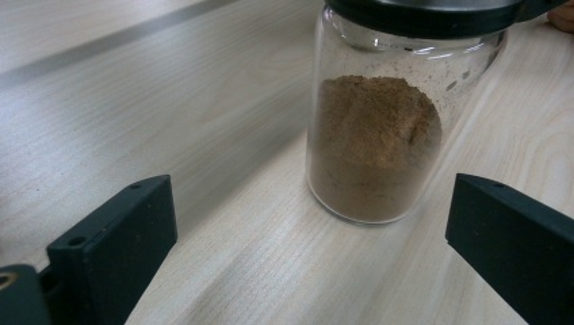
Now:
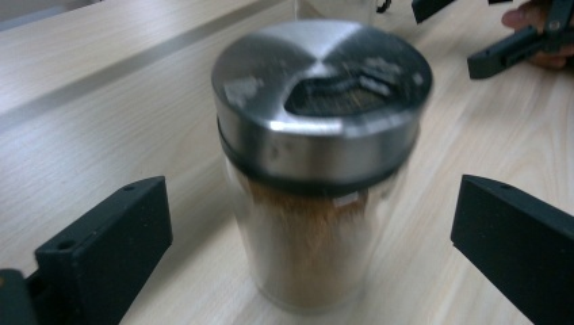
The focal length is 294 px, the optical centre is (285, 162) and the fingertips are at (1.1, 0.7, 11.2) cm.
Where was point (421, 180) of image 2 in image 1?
[465, 122]
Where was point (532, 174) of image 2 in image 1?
[566, 124]
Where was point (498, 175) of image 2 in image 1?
[535, 125]
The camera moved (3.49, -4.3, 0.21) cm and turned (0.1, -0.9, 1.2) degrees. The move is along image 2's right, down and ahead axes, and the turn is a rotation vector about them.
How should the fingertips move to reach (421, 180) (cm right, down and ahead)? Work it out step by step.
Match in image 1: (465, 122)
Lens distortion: small
Without the rotation = (465, 122) rotated by (-0.1, 0.9, -1.2) degrees = (470, 118)
Shift in y = 118 − 180 = -62 px
Pixels from centre = 118 − 162 = -44 px
Depth = (focal length × move down − pixels from centre × move ahead) ÷ shift = (294 × (-4.3) − (-44) × 0.21) ÷ (-62) = (-1264.2 − (-9.24)) ÷ (-62) = -1254.96 ÷ (-62) = 20.2 cm
Right of the camera = (x − centre x) × depth ÷ focal length = (421 − 285) × 20.2 ÷ 294 = 9.3 cm
Down from the camera = (y − centre y) × depth ÷ focal length = (180 − 162) × 20.2 ÷ 294 = 1.2 cm
From the fingertips = (right, down, depth) − fingertips = (9.3, 1.2, 20.2) − (1.1, 0.7, 11.2) = (8.2, 0.5, 9.0) cm
Would closing now pinch that exact spot? no
